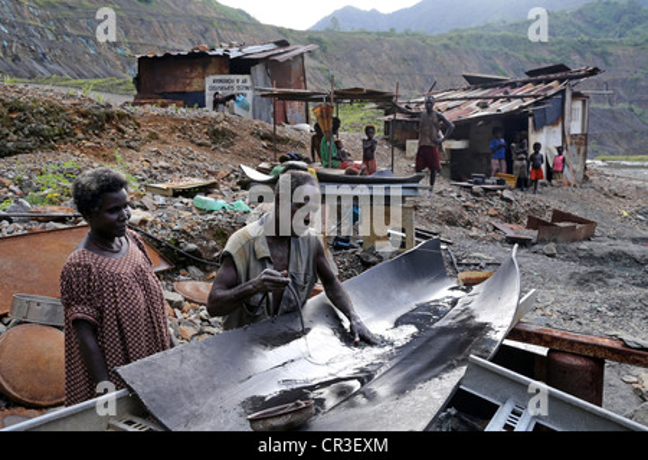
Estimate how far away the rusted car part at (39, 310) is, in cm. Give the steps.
Edge pixels: (10, 308), (63, 312)
Actual size: about 34.2 cm
Size in the image = sqrt((63 - 10)^2 + (312 - 308)^2) = 53 px
Focal length: about 510 px
Depth = focal length * actual size / size in the image = 510 * 34.2 / 53 = 329.1 cm
